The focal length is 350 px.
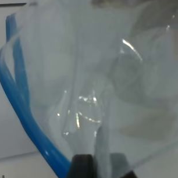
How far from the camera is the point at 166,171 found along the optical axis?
0.374m

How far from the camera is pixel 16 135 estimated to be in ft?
3.038

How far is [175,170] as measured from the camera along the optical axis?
1.175 feet

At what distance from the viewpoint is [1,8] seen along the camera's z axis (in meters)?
0.776

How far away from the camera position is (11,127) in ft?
2.987

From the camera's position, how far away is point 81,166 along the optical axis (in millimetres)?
104

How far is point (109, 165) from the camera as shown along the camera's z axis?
0.105 m
